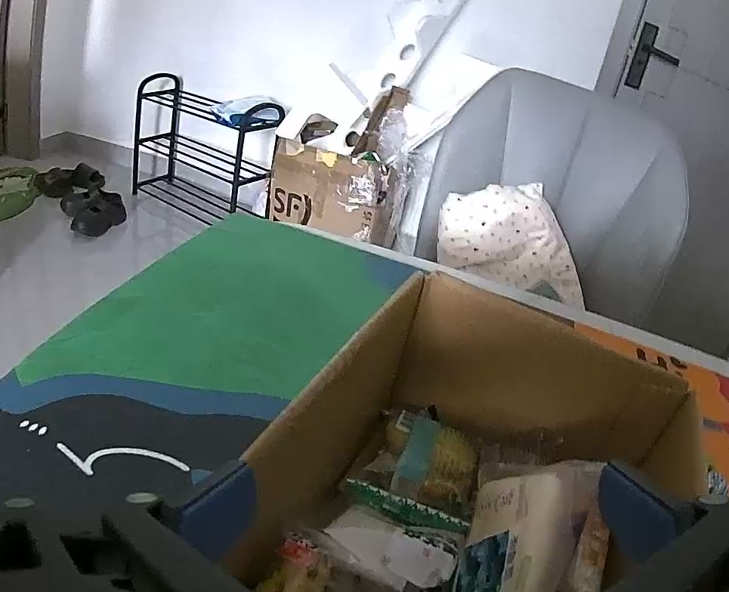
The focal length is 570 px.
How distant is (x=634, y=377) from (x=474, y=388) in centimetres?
8.4

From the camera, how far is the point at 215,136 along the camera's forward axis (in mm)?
2187

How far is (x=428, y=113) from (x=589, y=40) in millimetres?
585

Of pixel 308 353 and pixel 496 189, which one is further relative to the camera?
pixel 496 189

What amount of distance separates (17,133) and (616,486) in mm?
2957

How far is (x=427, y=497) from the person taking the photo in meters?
0.245

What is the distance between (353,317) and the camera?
1.380 feet

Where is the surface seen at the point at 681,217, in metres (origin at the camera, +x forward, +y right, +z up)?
(0.844, 0.534, 0.142)

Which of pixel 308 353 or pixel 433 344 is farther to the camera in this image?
pixel 308 353

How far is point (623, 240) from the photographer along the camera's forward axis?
3.011 ft

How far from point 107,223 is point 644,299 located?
70.30 inches

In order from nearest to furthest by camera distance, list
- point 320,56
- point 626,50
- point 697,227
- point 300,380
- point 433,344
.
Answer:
point 433,344 < point 300,380 < point 626,50 < point 697,227 < point 320,56

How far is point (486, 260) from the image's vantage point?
916mm

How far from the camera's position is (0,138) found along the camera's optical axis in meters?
2.324

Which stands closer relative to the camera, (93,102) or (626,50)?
(626,50)

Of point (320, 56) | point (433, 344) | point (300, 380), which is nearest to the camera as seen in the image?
point (433, 344)

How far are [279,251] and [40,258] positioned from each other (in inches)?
63.18

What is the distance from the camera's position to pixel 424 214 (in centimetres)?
97.6

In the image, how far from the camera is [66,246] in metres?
1.795

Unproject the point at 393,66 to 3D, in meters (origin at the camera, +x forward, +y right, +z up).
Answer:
(1.743, 0.082, 0.756)

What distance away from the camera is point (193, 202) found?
2177 millimetres

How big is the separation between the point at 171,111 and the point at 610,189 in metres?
1.911

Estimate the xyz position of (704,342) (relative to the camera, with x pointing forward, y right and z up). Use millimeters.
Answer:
(1818, 1264, -160)
